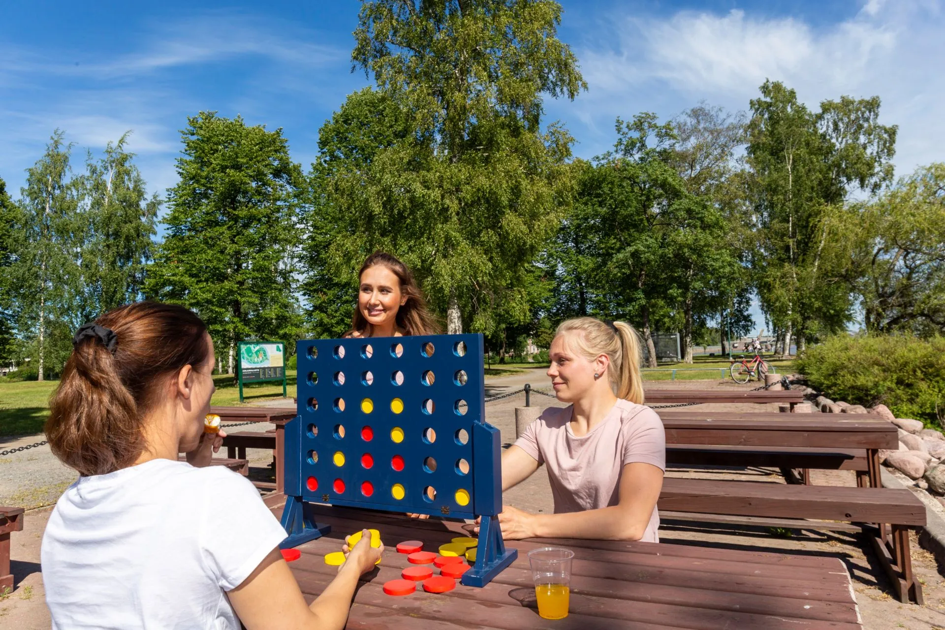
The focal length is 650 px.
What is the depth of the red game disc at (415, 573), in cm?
183.2
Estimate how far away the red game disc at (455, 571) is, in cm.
183.1
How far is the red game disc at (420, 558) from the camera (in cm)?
195.2
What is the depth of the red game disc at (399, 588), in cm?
173.7
